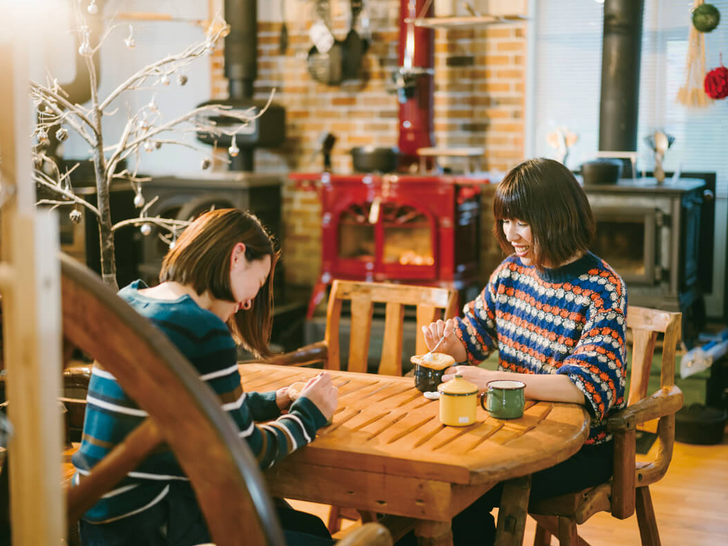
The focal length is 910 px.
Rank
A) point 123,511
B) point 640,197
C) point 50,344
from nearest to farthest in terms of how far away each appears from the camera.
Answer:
1. point 50,344
2. point 123,511
3. point 640,197

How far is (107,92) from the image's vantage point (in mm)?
5559

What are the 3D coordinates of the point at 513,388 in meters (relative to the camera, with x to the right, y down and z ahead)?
(0.30, 0.23, 1.81)

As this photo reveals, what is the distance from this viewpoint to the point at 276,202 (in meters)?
4.92

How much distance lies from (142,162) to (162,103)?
0.44 meters

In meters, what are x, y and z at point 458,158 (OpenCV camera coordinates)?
(0.50, -0.60, 4.77)

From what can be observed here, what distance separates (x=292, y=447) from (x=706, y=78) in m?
3.18

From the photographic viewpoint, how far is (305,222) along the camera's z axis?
512 cm

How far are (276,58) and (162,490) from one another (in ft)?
12.9

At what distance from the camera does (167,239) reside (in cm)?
255

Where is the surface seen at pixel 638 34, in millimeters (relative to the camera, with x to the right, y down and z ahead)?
(1256, -1094, 4161)

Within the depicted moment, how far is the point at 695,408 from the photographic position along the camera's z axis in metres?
3.82

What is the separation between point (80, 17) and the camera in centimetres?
234

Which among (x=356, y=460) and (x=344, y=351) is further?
(x=344, y=351)

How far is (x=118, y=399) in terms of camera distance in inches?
58.2

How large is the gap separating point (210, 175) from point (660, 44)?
2.35 meters

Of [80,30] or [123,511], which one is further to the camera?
[80,30]

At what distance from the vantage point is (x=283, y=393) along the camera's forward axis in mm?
1899

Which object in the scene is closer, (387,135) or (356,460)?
(356,460)

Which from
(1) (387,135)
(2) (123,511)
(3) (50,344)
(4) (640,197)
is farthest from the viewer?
(1) (387,135)

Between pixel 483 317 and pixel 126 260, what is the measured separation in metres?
3.23

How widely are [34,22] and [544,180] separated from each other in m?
1.42

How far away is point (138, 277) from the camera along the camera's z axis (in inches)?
202
